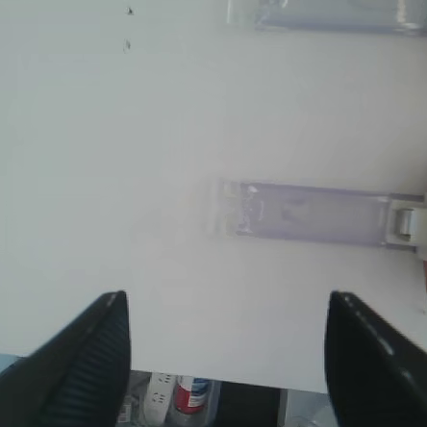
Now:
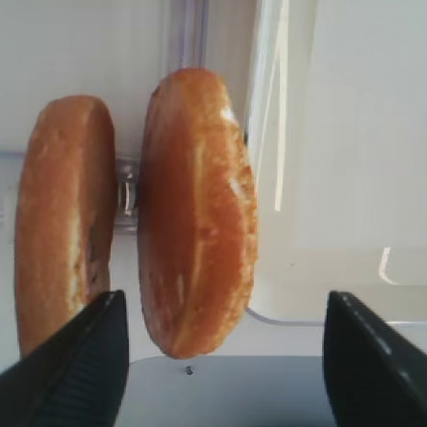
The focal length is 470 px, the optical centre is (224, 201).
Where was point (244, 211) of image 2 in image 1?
out of view
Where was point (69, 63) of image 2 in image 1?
[426, 130]
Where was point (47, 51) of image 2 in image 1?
[412, 122]
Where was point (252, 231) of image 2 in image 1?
out of view
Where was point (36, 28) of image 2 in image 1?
[406, 107]
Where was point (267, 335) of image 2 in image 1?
out of view
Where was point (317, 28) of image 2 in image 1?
out of view
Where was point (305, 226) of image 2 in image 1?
out of view
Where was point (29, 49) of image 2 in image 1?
[399, 121]
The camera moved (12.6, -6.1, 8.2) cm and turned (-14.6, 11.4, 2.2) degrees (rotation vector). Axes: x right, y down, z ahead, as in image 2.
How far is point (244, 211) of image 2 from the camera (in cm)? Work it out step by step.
Match in image 1: out of view, so can't triangulate
Depth by eye ≈ 12.6 cm
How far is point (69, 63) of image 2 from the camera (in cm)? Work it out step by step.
Match in image 1: (426, 130)
Lens distortion: small
With the camera's turn undone = (426, 130) rotated by (14.6, -11.4, -2.2) degrees = (328, 2)
Parallax in x = 328 − 69 = 259 px
Pixels from centre = 328 − 224 = 104 px
Depth = (focal length × move right − pixels from centre × move ahead) / parallax = (470 × 12.6 − 104 × 8.2) / 259 = (5922 − 852.8) / 259 = 5069.2 / 259 = 19.6 cm
